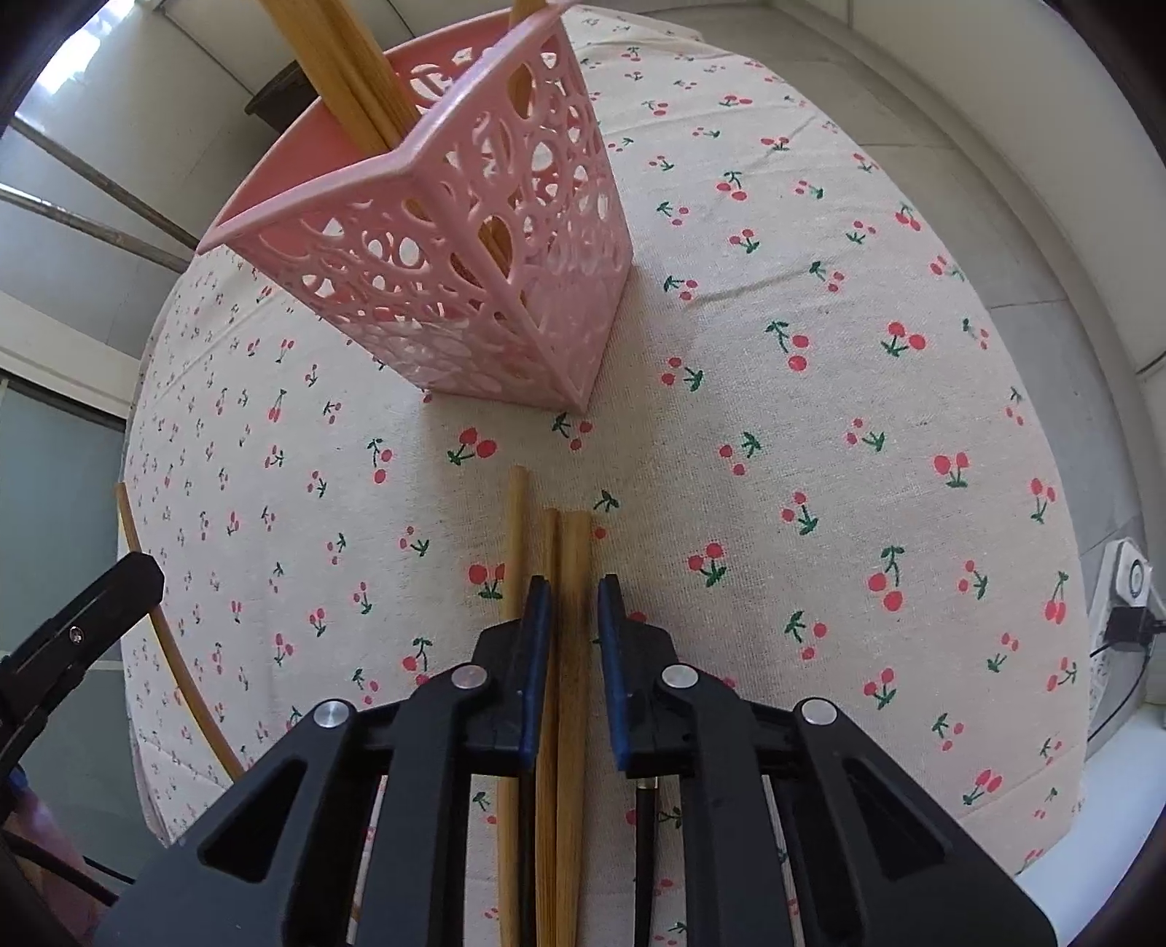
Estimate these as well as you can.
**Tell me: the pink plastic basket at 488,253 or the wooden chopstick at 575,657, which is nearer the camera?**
The pink plastic basket

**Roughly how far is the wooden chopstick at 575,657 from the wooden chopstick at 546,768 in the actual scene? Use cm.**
Around 3.8cm

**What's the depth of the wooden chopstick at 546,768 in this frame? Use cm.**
Around 11.7cm

